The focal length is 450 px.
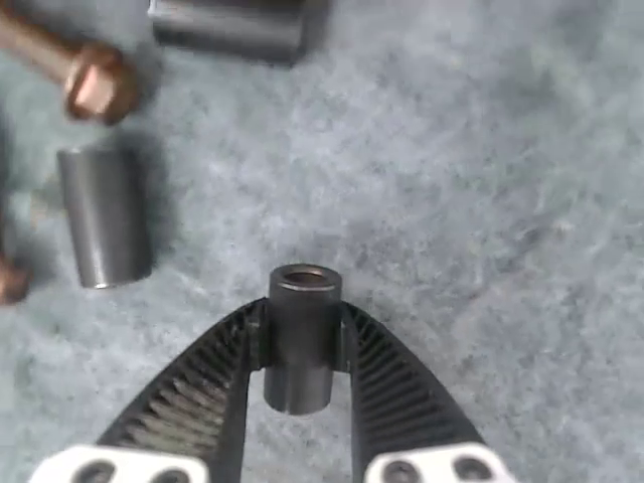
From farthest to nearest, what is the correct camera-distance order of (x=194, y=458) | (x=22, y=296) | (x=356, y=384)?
1. (x=22, y=296)
2. (x=356, y=384)
3. (x=194, y=458)

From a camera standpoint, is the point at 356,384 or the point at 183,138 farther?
the point at 183,138

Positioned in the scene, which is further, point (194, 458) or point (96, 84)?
point (96, 84)

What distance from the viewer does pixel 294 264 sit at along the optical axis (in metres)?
0.127

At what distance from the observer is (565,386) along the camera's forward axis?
0.481 feet

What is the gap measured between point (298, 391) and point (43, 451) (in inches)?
3.33

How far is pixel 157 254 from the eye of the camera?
129 millimetres

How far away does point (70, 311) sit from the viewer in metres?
0.130

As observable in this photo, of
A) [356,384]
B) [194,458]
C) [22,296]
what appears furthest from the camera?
[22,296]

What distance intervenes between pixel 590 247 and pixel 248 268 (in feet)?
0.338

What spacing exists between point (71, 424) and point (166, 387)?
68 mm

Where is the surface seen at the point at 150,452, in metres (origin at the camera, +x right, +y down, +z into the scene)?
(-0.030, 0.035, 0.076)

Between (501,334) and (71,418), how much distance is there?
0.435 feet

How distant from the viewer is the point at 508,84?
12.8 centimetres

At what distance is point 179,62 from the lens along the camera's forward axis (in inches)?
4.74

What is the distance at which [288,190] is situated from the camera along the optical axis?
0.129 meters

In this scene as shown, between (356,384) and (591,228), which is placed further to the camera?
(591,228)

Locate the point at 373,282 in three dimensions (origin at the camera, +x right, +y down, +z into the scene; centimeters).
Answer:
(1.3, 1.2, 13.6)

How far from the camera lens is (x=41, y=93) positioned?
0.119 m

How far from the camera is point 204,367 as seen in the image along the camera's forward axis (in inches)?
3.82

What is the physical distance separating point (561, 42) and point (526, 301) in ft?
0.246

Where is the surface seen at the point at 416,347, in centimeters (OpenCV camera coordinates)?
(2.6, 3.3, 14.1)

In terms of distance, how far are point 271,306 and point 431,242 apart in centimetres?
5.1
